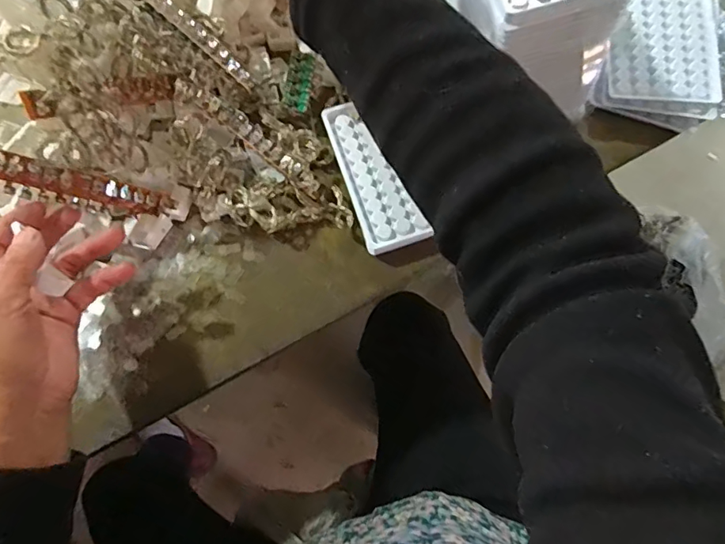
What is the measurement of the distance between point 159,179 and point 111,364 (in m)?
0.150

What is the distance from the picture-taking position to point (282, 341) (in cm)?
39.0

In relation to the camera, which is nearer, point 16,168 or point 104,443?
point 16,168

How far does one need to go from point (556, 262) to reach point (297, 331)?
23.0 centimetres

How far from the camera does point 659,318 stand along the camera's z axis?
194 mm

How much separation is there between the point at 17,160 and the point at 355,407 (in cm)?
82.5

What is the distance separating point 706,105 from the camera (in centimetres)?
41.9

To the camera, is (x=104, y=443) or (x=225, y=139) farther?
(x=225, y=139)

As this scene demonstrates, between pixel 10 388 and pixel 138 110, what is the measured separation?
214 mm

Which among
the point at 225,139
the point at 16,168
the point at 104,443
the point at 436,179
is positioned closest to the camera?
the point at 436,179

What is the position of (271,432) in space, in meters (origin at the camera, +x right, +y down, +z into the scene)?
(-0.189, 0.335, 1.032)

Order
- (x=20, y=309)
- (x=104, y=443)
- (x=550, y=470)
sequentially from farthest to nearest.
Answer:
(x=104, y=443) > (x=20, y=309) > (x=550, y=470)

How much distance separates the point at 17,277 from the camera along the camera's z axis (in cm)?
29.0

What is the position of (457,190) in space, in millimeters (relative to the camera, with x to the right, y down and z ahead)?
(45, -39, 234)

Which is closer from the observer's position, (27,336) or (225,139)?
(27,336)

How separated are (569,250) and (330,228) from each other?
0.234 meters

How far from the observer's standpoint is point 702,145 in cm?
122.0

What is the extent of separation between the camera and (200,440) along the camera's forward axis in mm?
977

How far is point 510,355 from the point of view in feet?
0.701

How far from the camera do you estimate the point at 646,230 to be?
1033 mm

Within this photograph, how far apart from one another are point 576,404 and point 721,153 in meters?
1.341

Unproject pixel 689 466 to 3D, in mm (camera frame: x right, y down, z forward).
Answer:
(101, 60, 152)

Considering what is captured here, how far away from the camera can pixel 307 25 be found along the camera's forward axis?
25.0cm
